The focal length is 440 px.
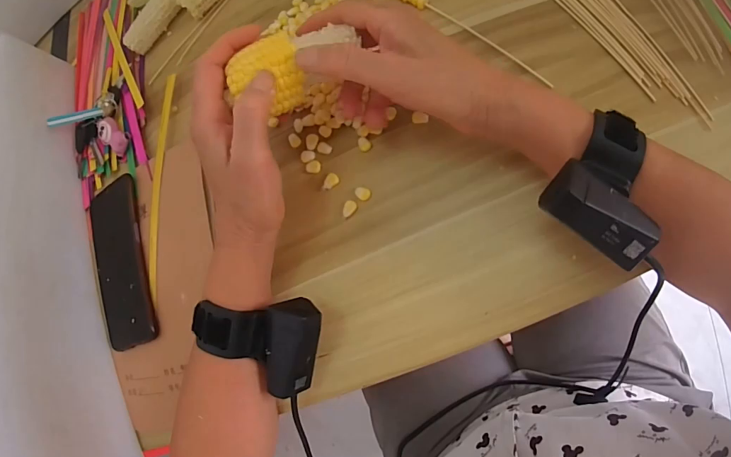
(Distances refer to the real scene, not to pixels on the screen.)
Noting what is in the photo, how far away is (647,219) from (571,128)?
68 millimetres

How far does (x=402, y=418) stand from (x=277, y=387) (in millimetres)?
233

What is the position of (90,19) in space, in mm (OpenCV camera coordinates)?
(-362, -278, 433)

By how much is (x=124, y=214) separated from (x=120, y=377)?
16.0 cm

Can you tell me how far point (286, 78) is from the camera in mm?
257

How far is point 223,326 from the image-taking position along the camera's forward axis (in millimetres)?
275

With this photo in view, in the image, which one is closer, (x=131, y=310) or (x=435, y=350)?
(x=435, y=350)

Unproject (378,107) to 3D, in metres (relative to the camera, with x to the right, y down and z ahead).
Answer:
(0.008, -0.084, 0.294)

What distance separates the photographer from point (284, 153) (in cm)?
34.7

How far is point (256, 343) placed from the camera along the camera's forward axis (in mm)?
286

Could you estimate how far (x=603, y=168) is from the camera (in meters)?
0.219

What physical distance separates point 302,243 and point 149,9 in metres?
0.316

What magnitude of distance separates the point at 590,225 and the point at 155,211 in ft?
1.150

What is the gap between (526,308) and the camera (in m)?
0.287

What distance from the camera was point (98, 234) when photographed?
1.259ft

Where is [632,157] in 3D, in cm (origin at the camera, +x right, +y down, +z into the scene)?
(15.2, -4.4, 21.3)

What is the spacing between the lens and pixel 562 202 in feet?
0.664

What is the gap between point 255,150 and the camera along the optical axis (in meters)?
0.242

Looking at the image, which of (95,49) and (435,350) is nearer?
(435,350)

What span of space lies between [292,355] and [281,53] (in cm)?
19.4
